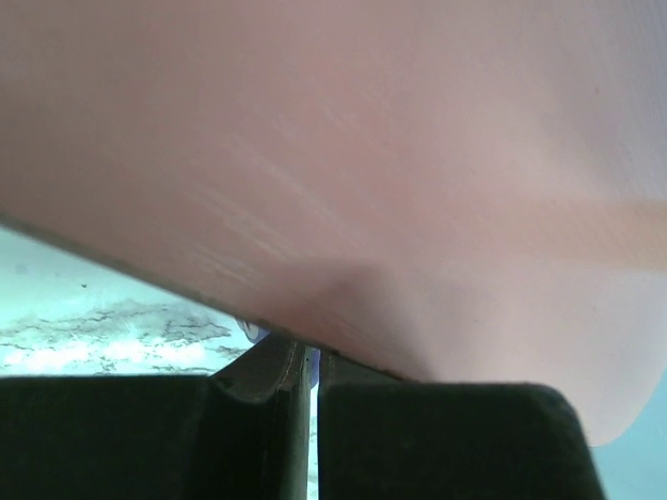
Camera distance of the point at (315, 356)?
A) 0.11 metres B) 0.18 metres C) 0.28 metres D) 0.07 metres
A
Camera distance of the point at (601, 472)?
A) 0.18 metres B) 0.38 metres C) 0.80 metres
B
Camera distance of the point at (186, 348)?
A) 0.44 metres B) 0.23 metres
B
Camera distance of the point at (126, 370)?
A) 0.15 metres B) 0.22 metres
B
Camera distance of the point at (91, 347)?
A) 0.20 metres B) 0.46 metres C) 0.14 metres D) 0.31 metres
A
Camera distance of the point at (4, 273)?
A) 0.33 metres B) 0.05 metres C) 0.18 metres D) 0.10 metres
C
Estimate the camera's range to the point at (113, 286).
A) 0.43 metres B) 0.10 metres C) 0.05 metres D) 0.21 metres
D
